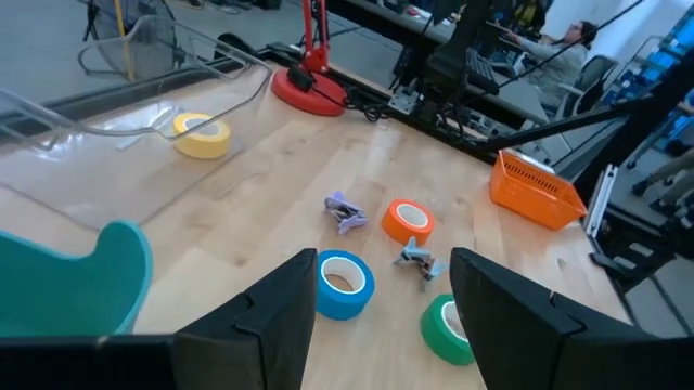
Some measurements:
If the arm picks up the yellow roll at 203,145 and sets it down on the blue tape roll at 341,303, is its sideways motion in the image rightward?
yes
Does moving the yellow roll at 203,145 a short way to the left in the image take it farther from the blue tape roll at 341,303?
yes
